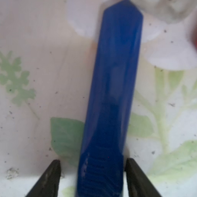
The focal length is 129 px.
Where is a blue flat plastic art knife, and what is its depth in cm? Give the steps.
Location: (111, 94)
Opposite edges: (88, 104), (130, 109)
Size in the image = sqrt((130 - 88)**2 + (109 - 104)**2) = 42 px
Actual size ~ 2.7 cm
Depth = focal length * actual size / size in the image = 129 * 2.7 / 42 = 8.3 cm
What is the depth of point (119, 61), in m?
0.074
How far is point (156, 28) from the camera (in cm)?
7.7
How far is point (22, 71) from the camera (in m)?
0.083
